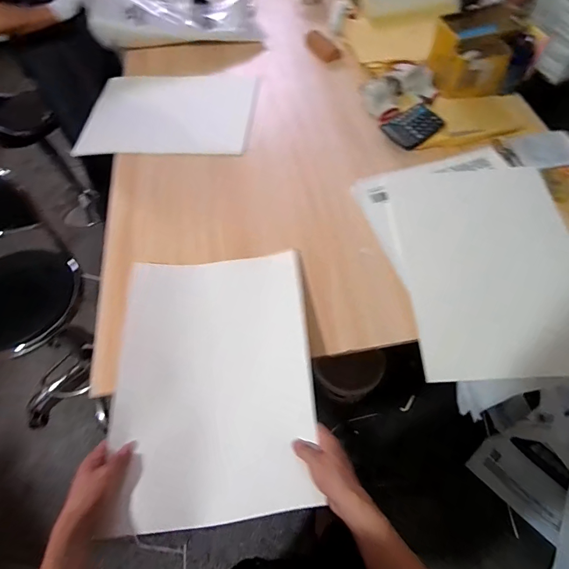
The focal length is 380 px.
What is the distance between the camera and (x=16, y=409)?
1.53 metres

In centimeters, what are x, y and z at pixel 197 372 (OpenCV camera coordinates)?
(-16.5, 16.7, 71.6)

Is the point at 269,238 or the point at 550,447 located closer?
the point at 269,238

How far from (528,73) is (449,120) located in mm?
277

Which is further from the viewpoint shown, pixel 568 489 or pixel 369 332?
pixel 568 489

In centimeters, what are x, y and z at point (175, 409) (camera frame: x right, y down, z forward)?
(-19.8, 22.7, 68.8)

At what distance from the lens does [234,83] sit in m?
1.24

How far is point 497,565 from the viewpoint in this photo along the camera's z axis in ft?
4.14

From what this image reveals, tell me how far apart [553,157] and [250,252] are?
78.3 cm

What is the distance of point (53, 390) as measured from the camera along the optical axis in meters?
1.47

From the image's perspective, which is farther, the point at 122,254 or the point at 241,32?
the point at 241,32

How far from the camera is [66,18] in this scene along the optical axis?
1267 mm

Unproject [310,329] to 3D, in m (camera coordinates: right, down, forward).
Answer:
(0.054, 0.094, 0.791)

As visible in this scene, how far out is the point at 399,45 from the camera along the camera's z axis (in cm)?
128.8

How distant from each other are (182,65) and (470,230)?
42.52 inches

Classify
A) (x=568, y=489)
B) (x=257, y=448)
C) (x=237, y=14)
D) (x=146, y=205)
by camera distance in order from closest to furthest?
(x=257, y=448) → (x=146, y=205) → (x=568, y=489) → (x=237, y=14)

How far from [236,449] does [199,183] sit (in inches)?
26.77

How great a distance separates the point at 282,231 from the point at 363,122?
0.43 metres

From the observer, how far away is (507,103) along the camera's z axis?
3.557 ft

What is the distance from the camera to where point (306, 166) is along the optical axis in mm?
1023

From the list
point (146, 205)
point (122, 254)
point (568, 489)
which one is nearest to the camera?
point (122, 254)

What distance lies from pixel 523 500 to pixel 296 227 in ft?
4.14

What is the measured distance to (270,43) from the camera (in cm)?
134.8
